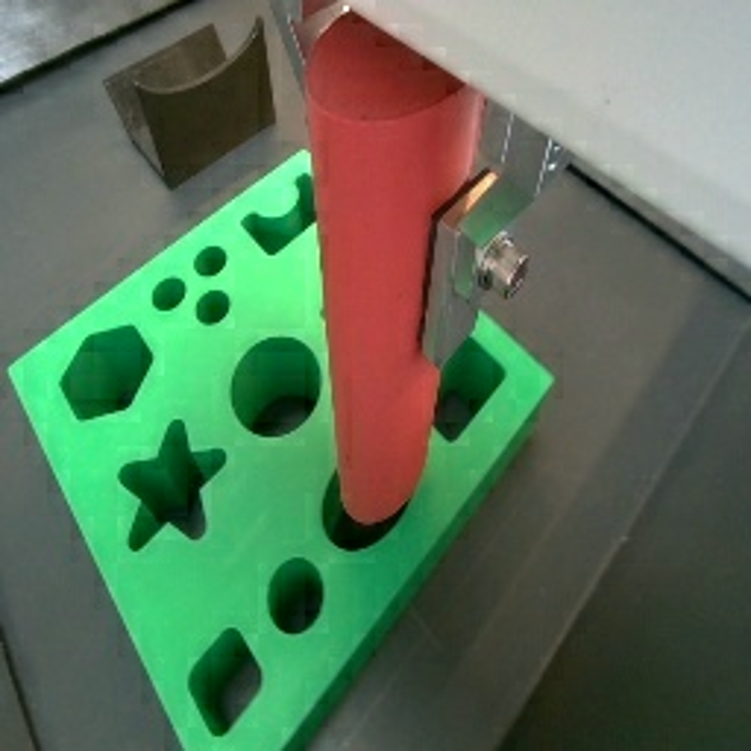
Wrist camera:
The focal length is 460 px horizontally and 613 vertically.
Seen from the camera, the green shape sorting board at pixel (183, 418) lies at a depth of 256 mm.
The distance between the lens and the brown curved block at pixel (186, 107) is 389 mm.
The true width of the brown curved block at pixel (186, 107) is 141 mm.
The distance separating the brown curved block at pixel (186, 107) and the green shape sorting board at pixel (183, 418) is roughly 238 mm.
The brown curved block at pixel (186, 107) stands 68 mm high.
